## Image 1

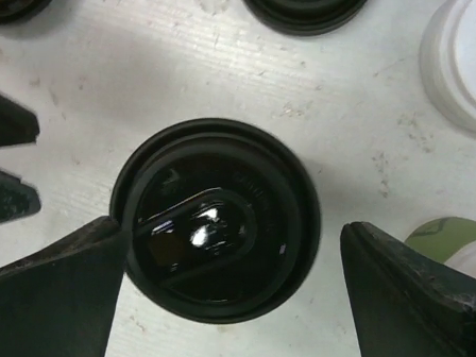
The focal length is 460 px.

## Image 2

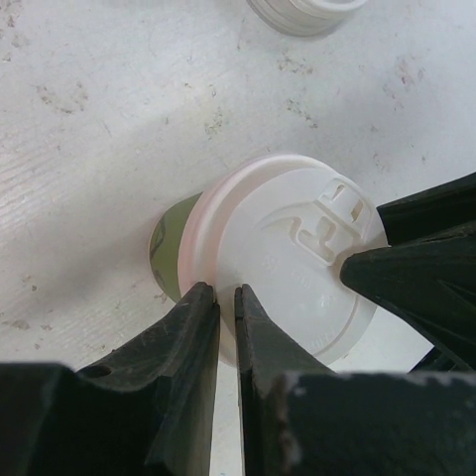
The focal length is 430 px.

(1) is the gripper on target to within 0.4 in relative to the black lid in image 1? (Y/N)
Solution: N.
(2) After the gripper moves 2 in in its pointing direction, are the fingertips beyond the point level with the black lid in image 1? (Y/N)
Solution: Y.
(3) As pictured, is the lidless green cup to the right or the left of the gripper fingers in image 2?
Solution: left
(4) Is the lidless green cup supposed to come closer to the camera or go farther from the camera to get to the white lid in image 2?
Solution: closer
